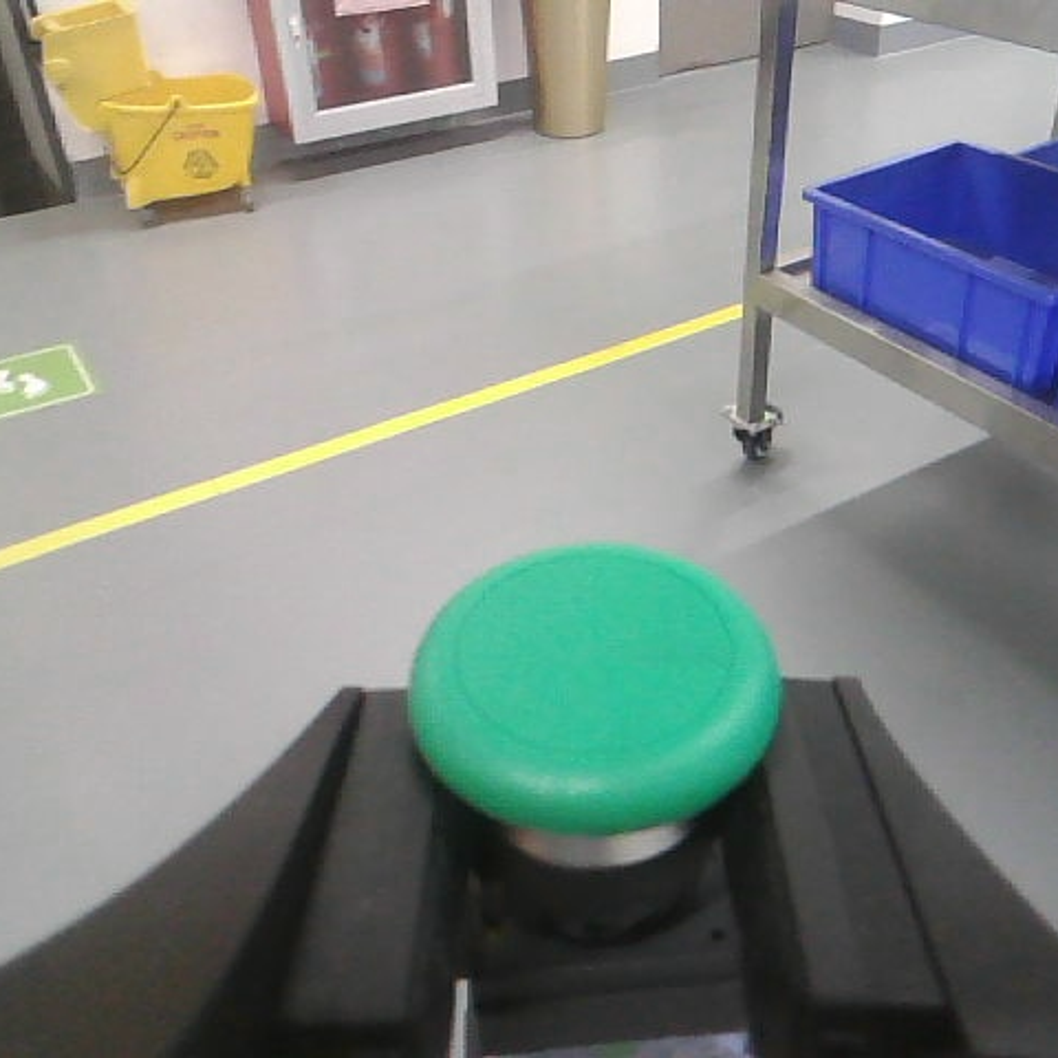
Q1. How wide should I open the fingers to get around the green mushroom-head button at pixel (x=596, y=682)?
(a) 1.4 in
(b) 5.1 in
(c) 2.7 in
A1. a

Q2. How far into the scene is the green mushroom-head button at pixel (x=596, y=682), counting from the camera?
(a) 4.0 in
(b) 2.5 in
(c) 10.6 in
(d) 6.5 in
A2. a

